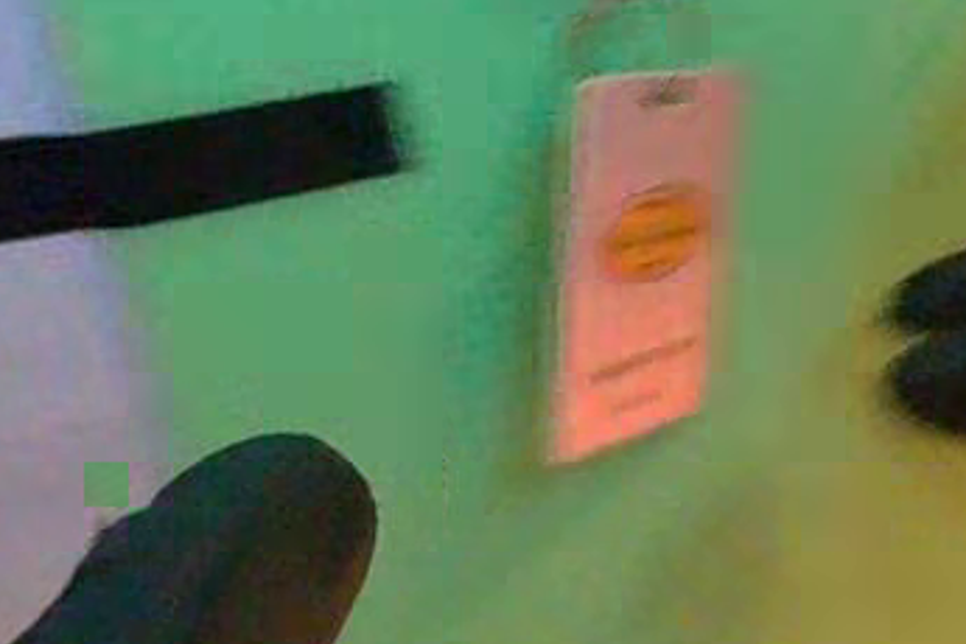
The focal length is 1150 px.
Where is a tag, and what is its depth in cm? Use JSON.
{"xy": [656, 135], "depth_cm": 24.0}
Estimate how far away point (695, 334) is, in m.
0.270
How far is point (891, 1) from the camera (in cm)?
25.3
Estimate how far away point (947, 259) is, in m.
0.276
